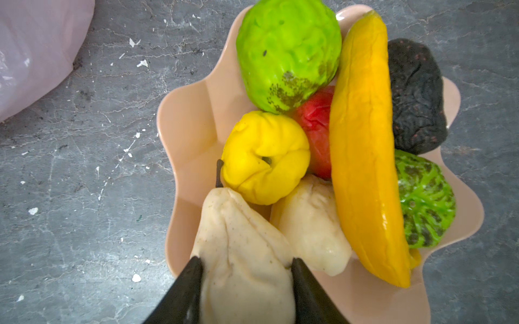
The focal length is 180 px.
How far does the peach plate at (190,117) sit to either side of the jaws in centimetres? Left by 4.6 cm
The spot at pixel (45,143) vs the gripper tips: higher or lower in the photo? Higher
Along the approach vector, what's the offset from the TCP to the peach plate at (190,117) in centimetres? 7.4 cm
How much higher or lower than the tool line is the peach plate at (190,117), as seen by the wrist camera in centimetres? Up by 5.4 cm
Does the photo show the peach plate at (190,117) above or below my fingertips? Above
